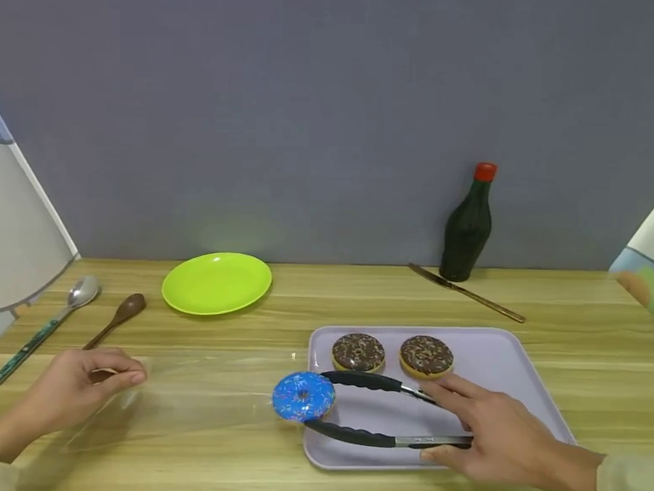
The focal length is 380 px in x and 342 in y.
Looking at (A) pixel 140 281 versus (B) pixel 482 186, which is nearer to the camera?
(B) pixel 482 186

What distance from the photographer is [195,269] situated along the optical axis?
61.9cm

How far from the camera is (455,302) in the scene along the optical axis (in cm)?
62.2

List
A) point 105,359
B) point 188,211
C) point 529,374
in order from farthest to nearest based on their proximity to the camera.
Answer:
1. point 188,211
2. point 529,374
3. point 105,359

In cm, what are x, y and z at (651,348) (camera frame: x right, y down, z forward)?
(47.4, 16.6, 53.5)

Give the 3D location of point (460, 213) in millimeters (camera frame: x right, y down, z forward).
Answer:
(220, -58, 623)

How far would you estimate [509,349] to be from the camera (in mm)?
523

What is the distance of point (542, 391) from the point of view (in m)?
0.462

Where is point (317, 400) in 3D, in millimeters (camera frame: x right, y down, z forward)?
(-9, 183, 400)

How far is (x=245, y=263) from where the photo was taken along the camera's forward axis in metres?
0.632

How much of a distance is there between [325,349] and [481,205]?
34.8cm

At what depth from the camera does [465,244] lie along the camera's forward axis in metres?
0.641

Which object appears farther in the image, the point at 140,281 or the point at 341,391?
the point at 140,281

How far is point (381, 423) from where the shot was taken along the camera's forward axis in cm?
43.2

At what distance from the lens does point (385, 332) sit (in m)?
0.555

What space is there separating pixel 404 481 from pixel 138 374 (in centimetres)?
30.8

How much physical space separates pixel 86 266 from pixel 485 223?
70.1 cm

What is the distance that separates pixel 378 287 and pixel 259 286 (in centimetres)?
20.1

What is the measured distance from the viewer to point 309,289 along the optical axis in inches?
25.30

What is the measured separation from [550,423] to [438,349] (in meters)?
0.153

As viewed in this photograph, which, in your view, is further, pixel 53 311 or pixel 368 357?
pixel 53 311

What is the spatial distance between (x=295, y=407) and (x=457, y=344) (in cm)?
26.1

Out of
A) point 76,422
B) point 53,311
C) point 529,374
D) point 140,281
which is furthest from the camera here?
point 140,281
